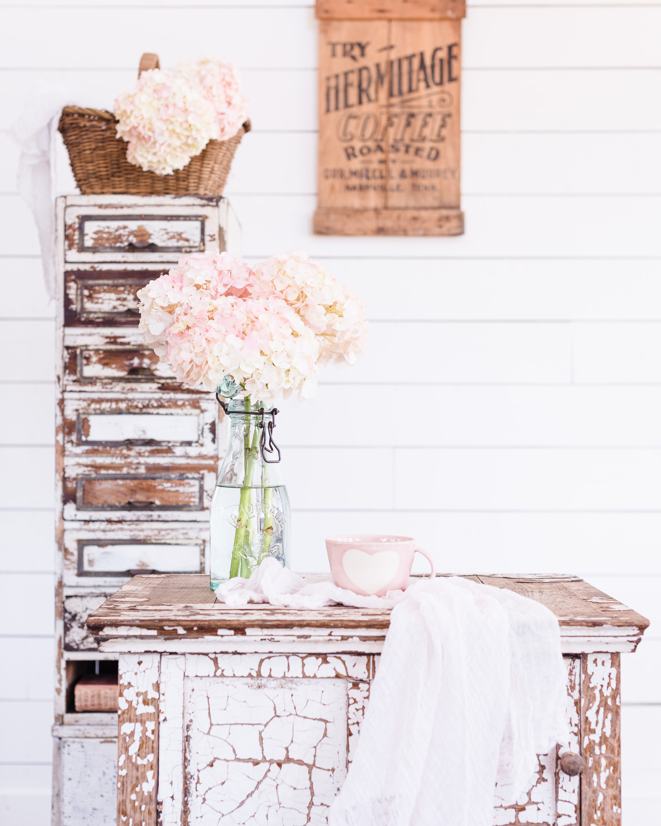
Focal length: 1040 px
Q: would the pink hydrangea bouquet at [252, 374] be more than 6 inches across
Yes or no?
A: Yes.
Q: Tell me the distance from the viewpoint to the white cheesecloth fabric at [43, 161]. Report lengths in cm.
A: 194.8 centimeters.
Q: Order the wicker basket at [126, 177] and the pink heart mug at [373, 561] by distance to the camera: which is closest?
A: The pink heart mug.
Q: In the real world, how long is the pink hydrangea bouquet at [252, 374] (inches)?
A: 14.8 inches.
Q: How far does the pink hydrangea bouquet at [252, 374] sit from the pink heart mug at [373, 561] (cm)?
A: 26.8 centimeters.
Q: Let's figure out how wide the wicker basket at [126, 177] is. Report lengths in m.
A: 0.299 meters.
